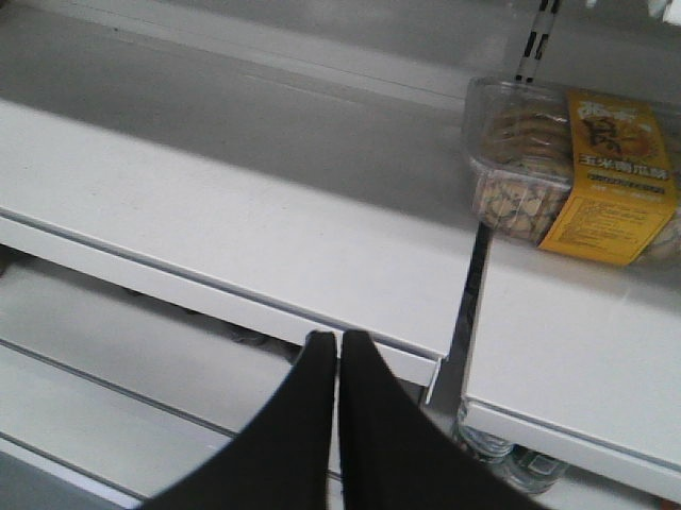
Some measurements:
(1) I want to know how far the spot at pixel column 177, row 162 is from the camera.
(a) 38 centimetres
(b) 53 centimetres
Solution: b
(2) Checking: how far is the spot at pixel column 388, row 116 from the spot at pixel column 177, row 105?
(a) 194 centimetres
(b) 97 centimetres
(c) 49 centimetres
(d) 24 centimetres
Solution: d
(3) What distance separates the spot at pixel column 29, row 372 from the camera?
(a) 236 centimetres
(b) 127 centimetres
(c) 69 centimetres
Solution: c
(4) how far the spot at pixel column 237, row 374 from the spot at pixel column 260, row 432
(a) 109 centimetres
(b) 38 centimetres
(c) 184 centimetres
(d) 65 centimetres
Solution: d
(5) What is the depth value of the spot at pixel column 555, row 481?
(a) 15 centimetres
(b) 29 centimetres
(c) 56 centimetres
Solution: c
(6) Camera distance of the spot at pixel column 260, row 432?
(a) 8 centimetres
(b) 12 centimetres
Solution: a
